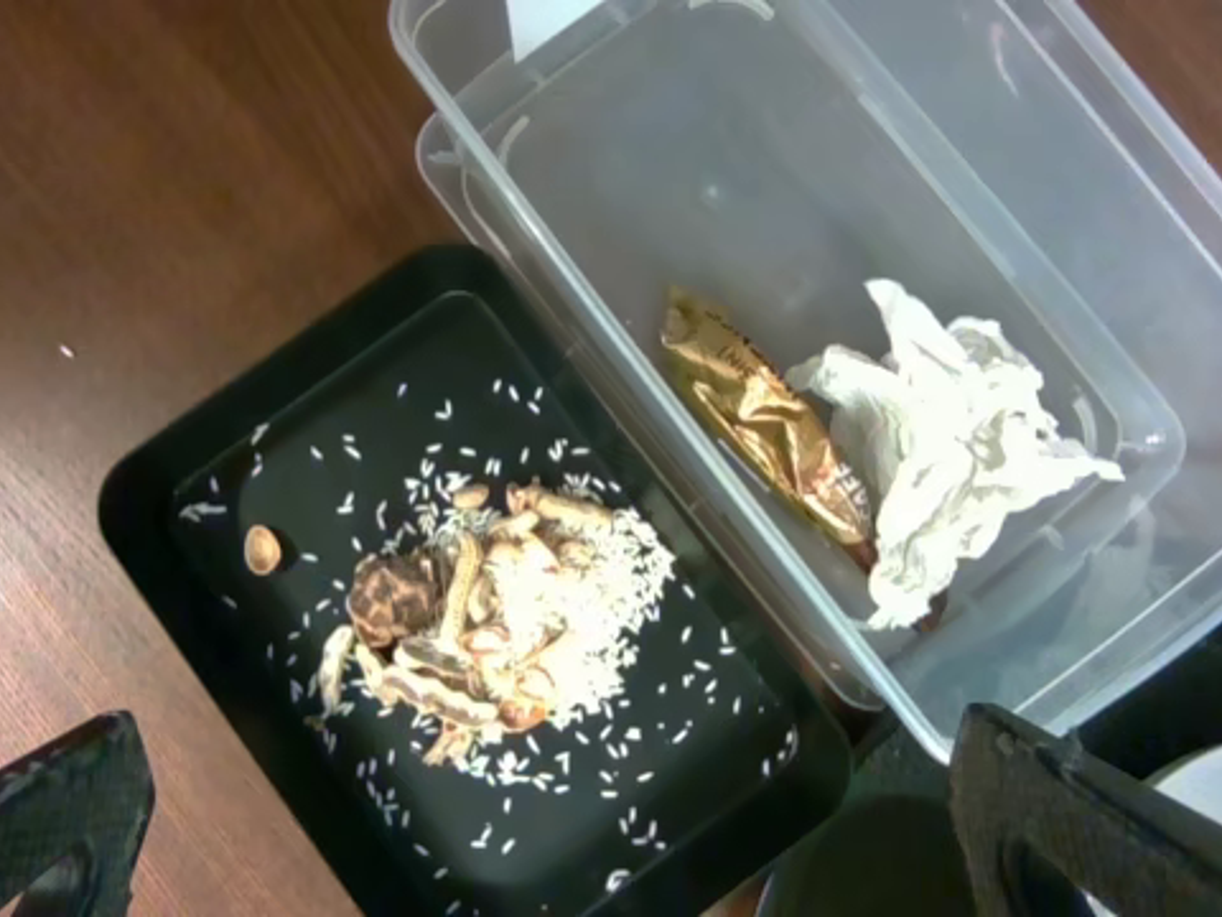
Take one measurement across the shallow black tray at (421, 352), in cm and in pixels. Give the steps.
Physical size ≈ 20.1 cm
Edges: (272, 782), (674, 499)
Apparent size = sqrt((674 - 272)^2 + (782 - 499)^2) = 492 px
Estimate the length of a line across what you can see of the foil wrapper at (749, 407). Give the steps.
Physical size ≈ 11.7 cm
Edges: (667, 319), (871, 536)
Apparent size = sqrt((871 - 667)^2 + (536 - 319)^2) = 298 px
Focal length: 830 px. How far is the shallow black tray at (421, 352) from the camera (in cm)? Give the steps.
Distance from the camera = focal length * physical size / apparent size = 830 * 20.1 / 492 = 33.9 cm
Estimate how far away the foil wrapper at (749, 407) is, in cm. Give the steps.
Distance from the camera = focal length * physical size / apparent size = 830 * 11.7 / 298 = 32.6 cm
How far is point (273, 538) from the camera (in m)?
0.35
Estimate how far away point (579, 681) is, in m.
0.35
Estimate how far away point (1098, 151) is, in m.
0.29
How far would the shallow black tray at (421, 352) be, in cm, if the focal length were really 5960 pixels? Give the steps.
Distance from the camera = focal length * physical size / apparent size = 5960 * 20.1 / 492 = 243.5 cm
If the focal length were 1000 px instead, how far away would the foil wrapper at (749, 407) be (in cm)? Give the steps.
Distance from the camera = focal length * physical size / apparent size = 1000 * 11.7 / 298 = 39.3 cm
